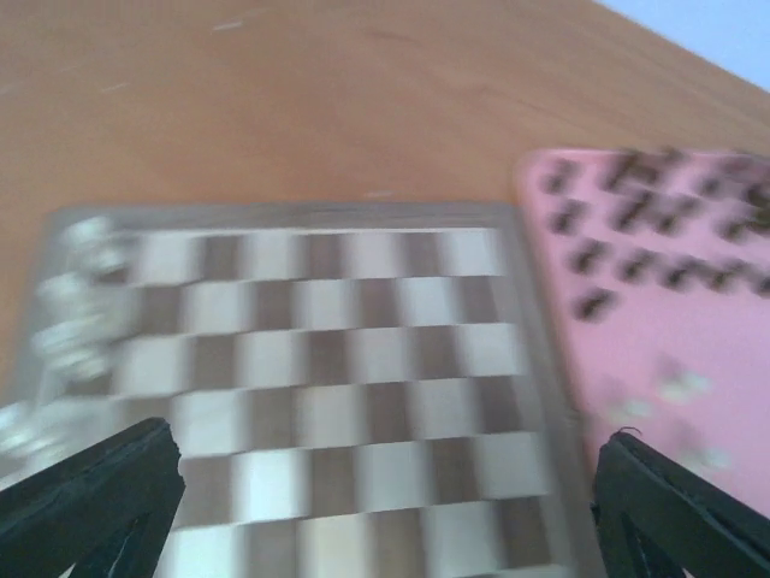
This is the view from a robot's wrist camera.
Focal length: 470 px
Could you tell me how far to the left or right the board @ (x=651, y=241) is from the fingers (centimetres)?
right by 18.7
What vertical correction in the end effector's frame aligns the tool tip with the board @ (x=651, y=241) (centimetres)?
down by 4.5
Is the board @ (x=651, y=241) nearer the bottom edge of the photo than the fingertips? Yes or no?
No
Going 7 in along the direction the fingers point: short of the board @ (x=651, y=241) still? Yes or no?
Yes
